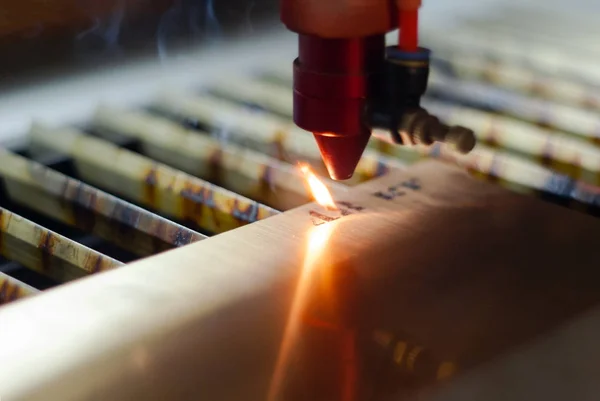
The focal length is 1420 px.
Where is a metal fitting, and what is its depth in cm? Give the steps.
Location: (433, 131)
Edges: (399, 123), (475, 142)
Size in the image = √((475 - 399)² + (142 - 123)²) = 78 px
Physical size ≈ 2.4 cm
Distance = focal length · physical size / size in the image = 1420 · 2.4 / 78 = 43.7 cm
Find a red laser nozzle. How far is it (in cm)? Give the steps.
Location: (336, 96)
Edges: (335, 179), (337, 39)
Size in the image = √((337 - 335)² + (179 - 39)²) = 140 px
Physical size ≈ 4.2 cm
Distance = focal length · physical size / size in the image = 1420 · 4.2 / 140 = 42.6 cm
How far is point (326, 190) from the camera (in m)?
0.534
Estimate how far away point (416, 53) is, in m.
0.427
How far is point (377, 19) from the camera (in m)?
0.416
